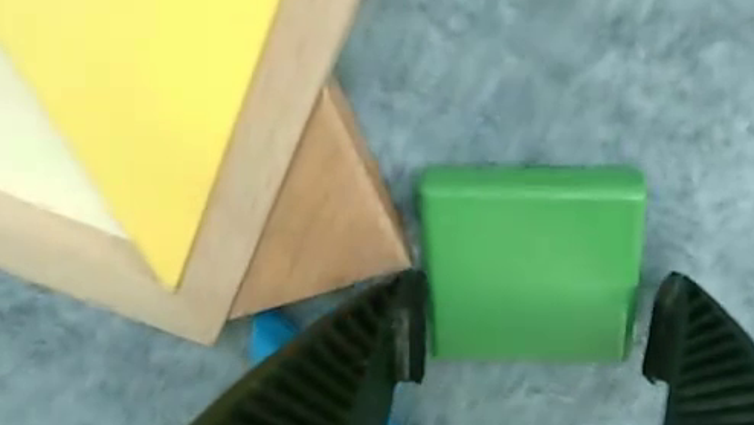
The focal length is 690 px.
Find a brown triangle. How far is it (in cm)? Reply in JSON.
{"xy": [322, 223], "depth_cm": 11.1}
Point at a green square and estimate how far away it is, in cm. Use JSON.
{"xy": [531, 262], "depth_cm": 11.2}
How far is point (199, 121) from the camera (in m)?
0.104
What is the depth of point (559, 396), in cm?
13.8
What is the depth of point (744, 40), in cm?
10.4
